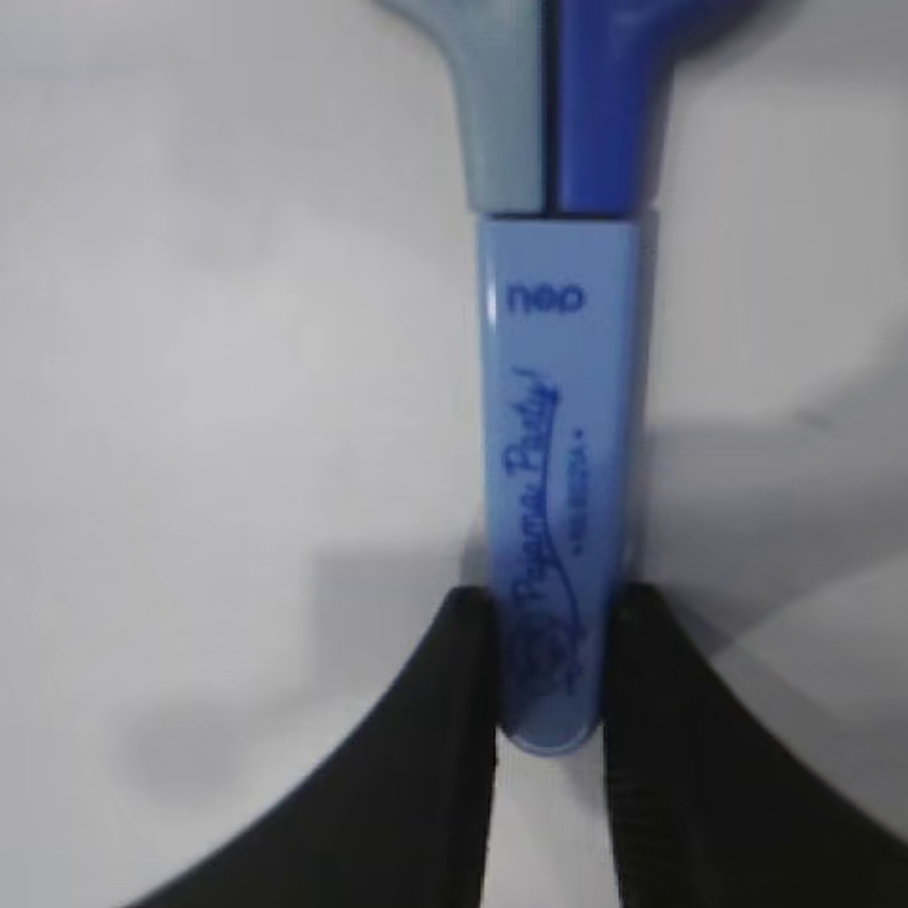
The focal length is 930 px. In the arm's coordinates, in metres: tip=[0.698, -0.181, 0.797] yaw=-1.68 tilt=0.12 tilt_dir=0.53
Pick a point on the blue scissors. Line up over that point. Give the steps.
Blue scissors: pixel (558, 76)
Where the gripper would land: (547, 614)
Gap right in the picture ~ 0.001 m
Gap up in the picture ~ 0.065 m
Picture right, in the arm's axes = (cos(yaw), sin(yaw)) = (cos(-1.68), sin(-1.68)) = (-0.109, -0.994)
Picture up, in the arm's axes = (-sin(yaw), cos(yaw)) = (0.994, -0.109)
Move = gap right * picture right + gap up * picture up = 0.001 * (-0.109, -0.994) + 0.065 * (0.994, -0.109) = (0.065, -0.008) m
New position = tip + move = (0.698, -0.181) + (0.065, -0.008) = (0.763, -0.189) m
Distance to move = sqrt(0.065**2 + (-0.008)**2) = 0.065 m
Lined up before moving (within 0.02 m)? 0.065 >= 0.02, so no
